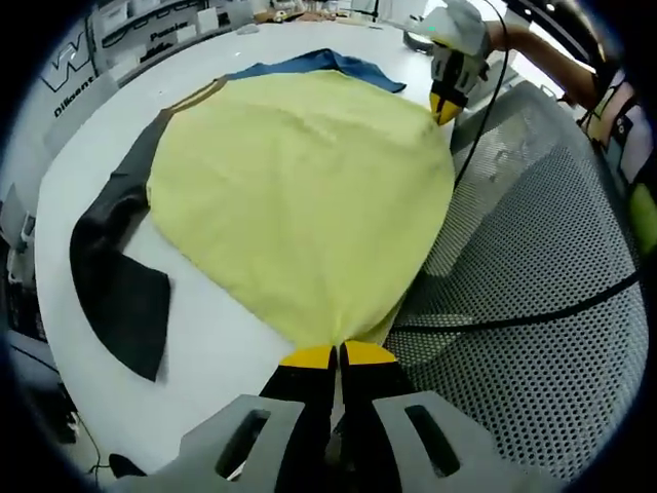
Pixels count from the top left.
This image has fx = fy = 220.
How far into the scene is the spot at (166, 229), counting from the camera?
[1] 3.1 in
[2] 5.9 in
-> 2
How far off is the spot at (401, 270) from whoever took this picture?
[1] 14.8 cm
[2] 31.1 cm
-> 1
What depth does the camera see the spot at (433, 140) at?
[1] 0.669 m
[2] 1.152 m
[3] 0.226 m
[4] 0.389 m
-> 3
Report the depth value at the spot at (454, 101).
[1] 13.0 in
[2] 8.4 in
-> 2
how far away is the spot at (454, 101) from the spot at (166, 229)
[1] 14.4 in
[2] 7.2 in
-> 1
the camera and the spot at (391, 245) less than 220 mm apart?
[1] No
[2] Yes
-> 2
